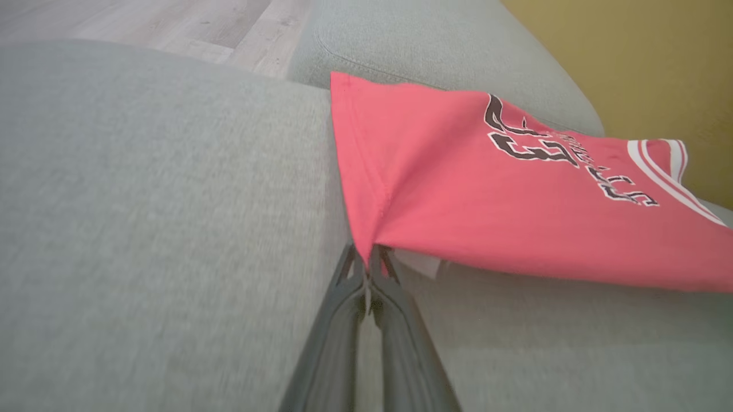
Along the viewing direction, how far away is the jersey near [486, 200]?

156 mm

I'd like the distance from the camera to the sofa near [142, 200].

128 mm

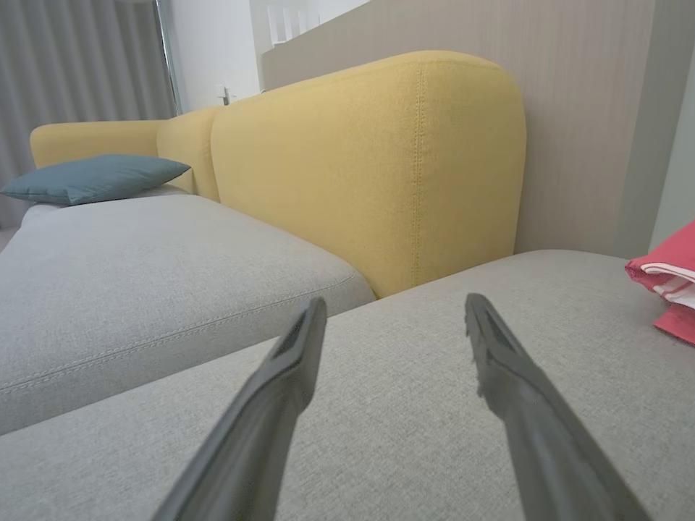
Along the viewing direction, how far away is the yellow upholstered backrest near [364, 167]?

596 mm

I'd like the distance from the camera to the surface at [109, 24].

2877 mm

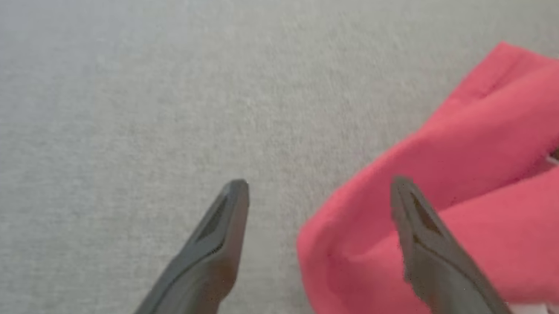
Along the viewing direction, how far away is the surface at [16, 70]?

226 mm

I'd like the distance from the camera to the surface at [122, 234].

159 mm

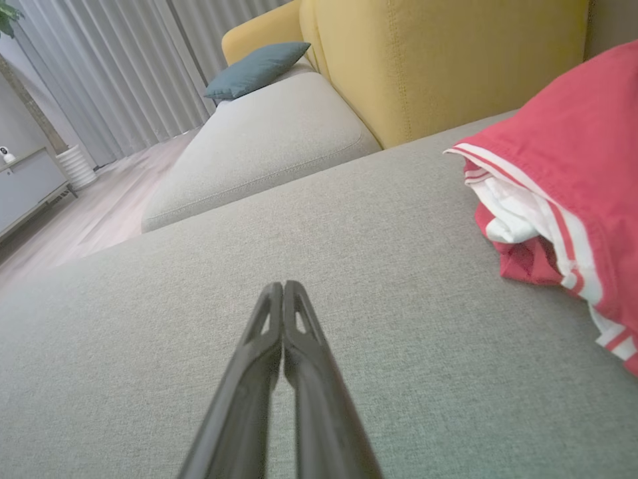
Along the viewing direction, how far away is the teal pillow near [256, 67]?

1623 mm

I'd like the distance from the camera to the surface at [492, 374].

182 mm

